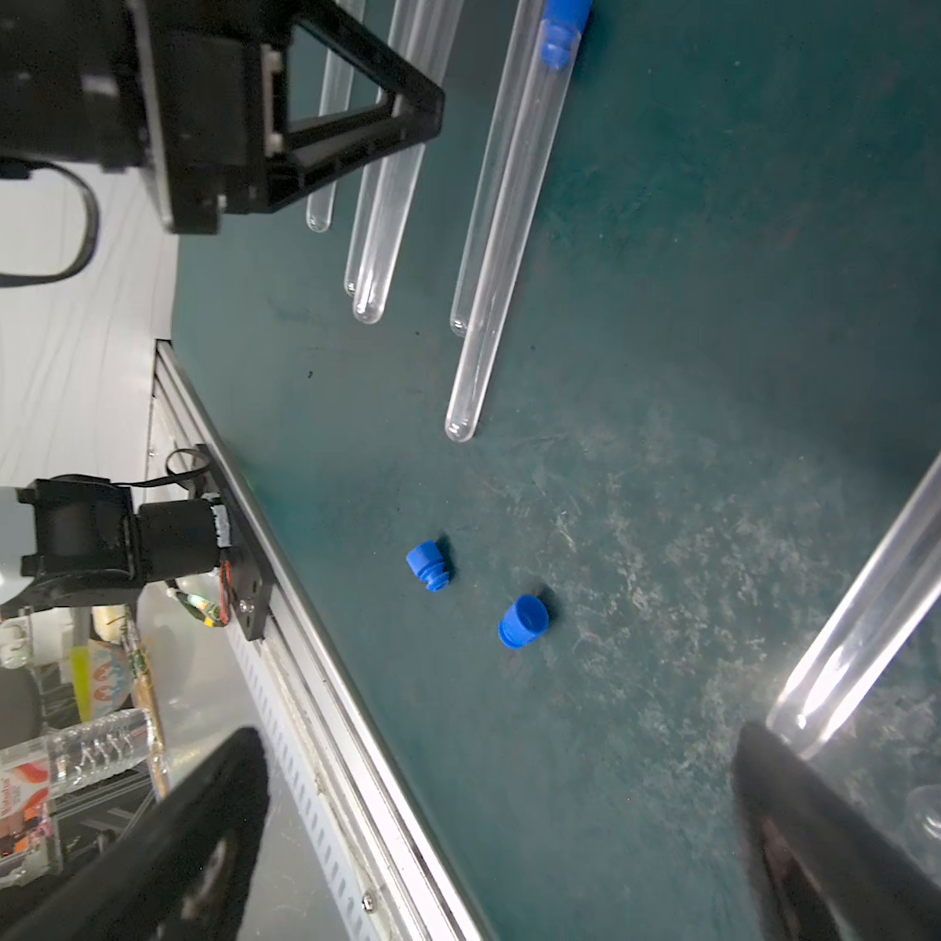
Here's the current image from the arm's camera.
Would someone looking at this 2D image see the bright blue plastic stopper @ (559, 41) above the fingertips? Yes.
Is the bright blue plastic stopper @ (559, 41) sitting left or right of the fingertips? Right.
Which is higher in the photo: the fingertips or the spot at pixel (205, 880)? The fingertips.
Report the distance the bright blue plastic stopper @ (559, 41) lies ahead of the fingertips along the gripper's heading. Roughly 17.7 cm.
